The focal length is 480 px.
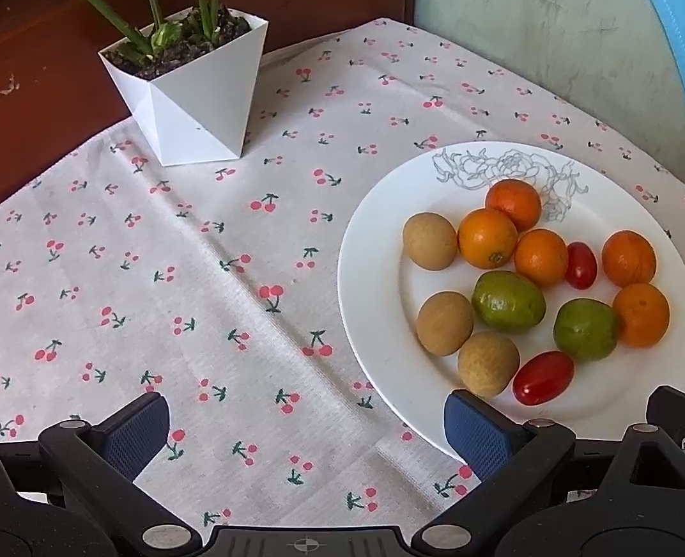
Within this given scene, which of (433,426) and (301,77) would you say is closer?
(433,426)

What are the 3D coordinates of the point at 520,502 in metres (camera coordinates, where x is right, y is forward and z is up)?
(0.029, 0.067, -0.036)

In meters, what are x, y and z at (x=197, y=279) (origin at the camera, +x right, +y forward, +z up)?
(-0.078, 0.249, 0.000)

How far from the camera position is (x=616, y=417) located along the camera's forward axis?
0.191 m

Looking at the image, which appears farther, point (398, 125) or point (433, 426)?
point (398, 125)

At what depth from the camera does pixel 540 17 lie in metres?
0.349

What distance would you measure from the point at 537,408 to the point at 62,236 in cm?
29.6

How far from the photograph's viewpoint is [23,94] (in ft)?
0.843

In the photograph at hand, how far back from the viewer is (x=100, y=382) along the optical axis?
215mm

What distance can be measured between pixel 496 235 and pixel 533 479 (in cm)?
16.8

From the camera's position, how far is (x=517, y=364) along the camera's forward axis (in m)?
0.199

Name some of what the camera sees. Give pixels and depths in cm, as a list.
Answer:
- leafy plant (188, 97): 24.9 cm
- dark wooden headboard (50, 7): 22.8 cm
- white plate (374, 289): 23.1 cm

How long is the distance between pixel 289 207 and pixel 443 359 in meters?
0.130

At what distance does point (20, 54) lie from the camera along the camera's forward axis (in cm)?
23.5

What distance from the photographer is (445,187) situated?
27.1 cm

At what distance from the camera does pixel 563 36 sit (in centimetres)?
34.2

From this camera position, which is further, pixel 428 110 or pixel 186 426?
pixel 428 110

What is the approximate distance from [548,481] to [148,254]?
0.245 m
